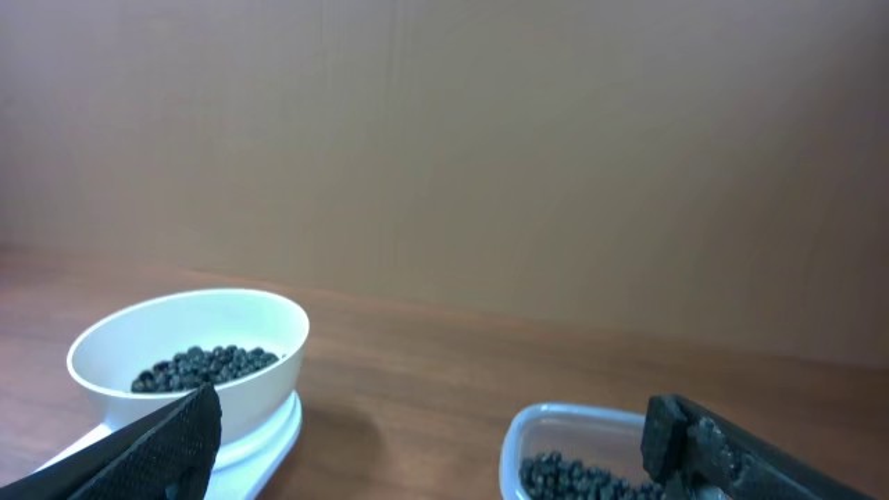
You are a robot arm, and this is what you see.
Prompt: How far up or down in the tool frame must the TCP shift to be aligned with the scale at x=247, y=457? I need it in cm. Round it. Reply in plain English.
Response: The gripper should go 21 centimetres down.

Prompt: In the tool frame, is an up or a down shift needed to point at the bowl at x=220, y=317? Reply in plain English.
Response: It's down in the gripper's frame.

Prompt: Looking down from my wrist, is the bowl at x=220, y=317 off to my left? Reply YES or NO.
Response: YES.

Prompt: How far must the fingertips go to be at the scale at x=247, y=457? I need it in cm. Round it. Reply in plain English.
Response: approx 30 centimetres

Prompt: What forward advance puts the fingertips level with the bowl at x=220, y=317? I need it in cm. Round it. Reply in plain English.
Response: About 29 centimetres, forward only.

